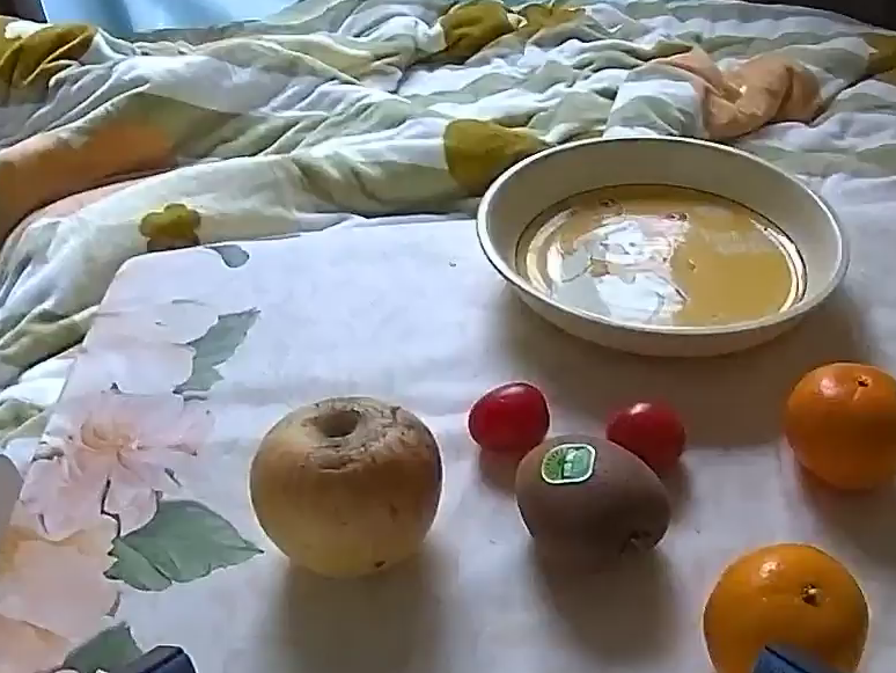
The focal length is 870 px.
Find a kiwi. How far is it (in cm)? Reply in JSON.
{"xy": [589, 497], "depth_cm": 30.7}
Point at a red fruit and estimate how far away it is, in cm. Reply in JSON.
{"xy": [506, 418], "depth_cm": 36.2}
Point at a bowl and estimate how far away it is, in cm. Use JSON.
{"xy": [551, 178], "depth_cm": 49.3}
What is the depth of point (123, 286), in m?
0.49
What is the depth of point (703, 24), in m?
1.19
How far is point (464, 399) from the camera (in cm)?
39.9
